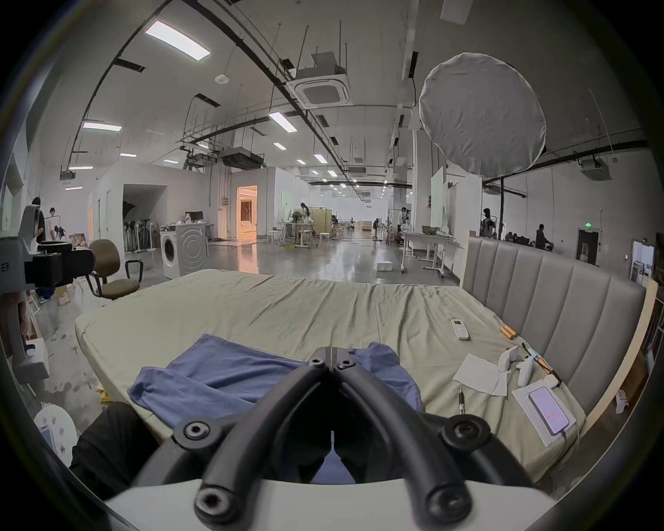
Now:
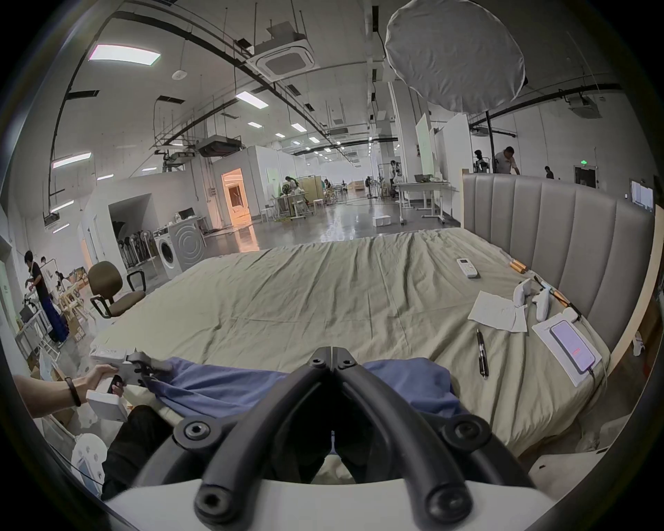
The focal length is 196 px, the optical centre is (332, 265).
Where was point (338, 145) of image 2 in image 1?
[354, 183]
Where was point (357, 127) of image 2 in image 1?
[375, 168]
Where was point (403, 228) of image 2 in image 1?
[403, 277]
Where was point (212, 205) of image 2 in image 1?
[222, 214]
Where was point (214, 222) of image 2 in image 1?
[220, 231]
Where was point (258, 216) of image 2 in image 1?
[264, 236]
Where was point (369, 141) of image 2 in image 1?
[384, 184]
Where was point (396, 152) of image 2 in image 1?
[408, 200]
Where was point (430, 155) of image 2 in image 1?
[440, 208]
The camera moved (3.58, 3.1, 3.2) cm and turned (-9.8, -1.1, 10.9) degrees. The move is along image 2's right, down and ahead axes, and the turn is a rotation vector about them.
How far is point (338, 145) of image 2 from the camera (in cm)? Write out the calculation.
Match in image 1: (354, 183)
Lens distortion: too large to triangulate
Depth by eye ~ 691.8 cm
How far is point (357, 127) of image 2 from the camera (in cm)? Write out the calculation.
Match in image 1: (375, 168)
Lens distortion: too large to triangulate
Depth by eye ~ 675.7 cm
